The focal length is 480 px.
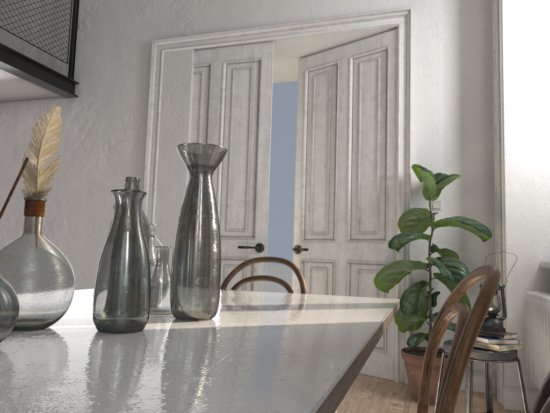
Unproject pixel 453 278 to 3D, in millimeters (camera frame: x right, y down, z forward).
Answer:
(1111, 425, 2972)

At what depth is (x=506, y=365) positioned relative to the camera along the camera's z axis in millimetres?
3077

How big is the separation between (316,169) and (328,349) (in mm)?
3635

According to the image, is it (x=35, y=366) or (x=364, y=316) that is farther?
(x=364, y=316)

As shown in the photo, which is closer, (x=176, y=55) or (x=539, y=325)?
(x=539, y=325)

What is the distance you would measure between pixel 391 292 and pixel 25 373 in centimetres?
341

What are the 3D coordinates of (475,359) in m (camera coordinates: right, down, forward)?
(0.92, 0.68, 2.18)

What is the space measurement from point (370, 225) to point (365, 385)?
48.8 inches

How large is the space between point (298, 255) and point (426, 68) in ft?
6.27

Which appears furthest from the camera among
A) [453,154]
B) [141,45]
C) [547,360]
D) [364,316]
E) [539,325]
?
[141,45]

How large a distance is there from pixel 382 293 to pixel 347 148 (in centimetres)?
126

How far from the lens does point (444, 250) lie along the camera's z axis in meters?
3.35

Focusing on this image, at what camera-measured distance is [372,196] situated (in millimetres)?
3925

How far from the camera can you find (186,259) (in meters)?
1.02

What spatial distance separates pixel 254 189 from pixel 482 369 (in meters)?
2.26

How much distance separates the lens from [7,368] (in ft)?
1.87

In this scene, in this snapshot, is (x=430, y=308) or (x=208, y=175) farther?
(x=430, y=308)

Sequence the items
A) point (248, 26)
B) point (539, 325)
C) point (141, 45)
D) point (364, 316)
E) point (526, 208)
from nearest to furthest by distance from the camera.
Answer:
point (364, 316)
point (539, 325)
point (526, 208)
point (248, 26)
point (141, 45)

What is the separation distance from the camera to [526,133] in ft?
10.4

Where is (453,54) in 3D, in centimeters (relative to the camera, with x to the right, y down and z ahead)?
(139, -122, 372)

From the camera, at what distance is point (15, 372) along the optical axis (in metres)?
0.55

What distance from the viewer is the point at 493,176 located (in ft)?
11.6

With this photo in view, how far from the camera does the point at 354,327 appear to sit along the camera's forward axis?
99 cm
